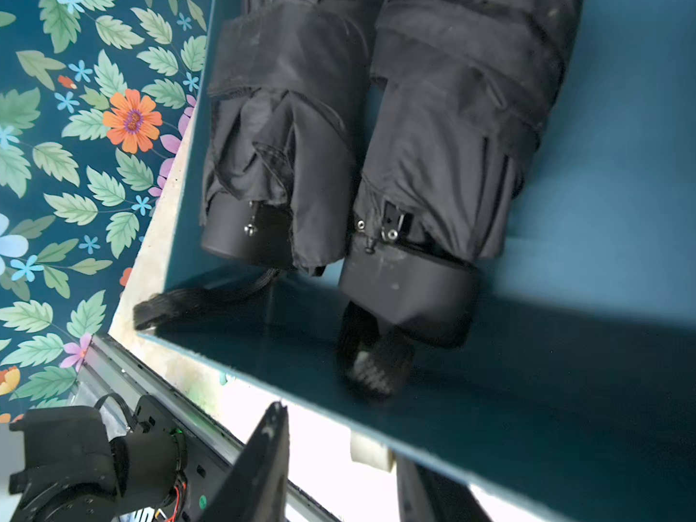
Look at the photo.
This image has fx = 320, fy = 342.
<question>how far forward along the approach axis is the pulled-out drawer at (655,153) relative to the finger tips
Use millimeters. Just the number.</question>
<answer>15</answer>
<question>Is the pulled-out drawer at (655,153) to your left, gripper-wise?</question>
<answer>No.</answer>
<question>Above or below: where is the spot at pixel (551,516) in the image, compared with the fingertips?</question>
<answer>Below.</answer>
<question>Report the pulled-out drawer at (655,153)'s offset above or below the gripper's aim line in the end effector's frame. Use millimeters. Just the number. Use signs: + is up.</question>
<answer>70</answer>
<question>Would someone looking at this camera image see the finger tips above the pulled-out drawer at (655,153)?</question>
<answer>No.</answer>
